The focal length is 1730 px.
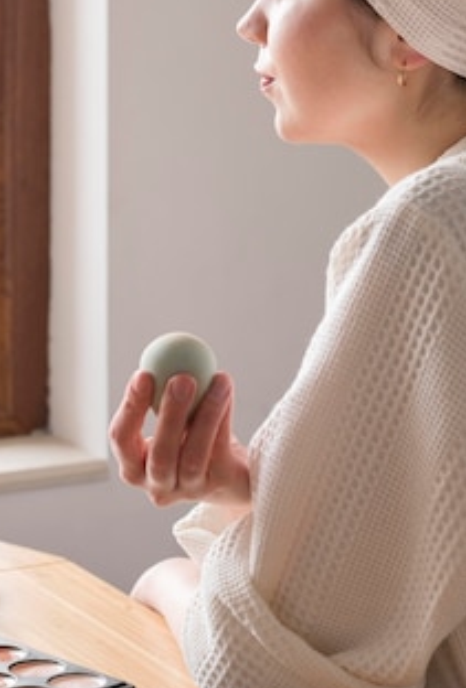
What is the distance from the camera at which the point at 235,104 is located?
2495 mm

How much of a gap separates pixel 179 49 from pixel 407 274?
1351 millimetres

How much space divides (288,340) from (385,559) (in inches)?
57.7

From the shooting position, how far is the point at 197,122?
2.47 metres

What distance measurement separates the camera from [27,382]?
2.59 meters

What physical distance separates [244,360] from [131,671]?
1.27 m

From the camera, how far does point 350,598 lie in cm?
117

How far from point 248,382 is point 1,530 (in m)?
0.43

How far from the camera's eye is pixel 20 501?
2.44 metres

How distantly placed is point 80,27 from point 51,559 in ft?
3.37

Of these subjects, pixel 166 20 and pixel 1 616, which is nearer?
pixel 1 616

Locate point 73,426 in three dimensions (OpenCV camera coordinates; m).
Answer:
(-0.23, 0.12, 2.56)

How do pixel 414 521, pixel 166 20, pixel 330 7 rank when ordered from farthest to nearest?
pixel 166 20 > pixel 330 7 > pixel 414 521

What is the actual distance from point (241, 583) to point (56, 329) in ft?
4.69

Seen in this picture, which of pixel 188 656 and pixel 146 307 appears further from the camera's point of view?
pixel 146 307

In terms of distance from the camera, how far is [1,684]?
4.24ft

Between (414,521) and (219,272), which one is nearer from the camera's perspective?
(414,521)

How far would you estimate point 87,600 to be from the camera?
1.53 metres

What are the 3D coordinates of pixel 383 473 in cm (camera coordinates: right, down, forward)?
(10, 9, 116)

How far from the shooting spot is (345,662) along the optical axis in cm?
116

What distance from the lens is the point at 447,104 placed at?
1.40m

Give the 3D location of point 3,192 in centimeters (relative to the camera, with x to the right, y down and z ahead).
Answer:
(-34, -22, 253)

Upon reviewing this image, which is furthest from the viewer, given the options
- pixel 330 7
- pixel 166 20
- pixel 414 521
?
pixel 166 20
